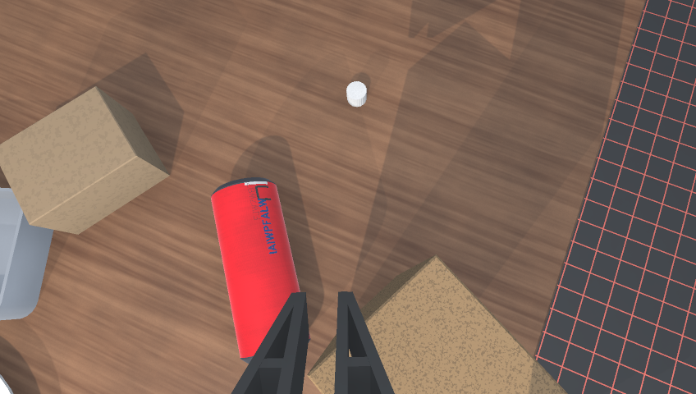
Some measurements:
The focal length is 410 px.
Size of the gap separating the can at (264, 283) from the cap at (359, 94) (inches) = 4.0
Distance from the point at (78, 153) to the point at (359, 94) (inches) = 9.1
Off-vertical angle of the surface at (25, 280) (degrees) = 0
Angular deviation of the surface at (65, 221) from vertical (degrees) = 0
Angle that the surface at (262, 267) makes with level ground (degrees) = 17
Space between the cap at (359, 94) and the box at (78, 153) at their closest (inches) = 6.9
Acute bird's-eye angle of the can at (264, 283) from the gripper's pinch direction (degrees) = 77
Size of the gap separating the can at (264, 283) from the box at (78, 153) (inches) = 2.3
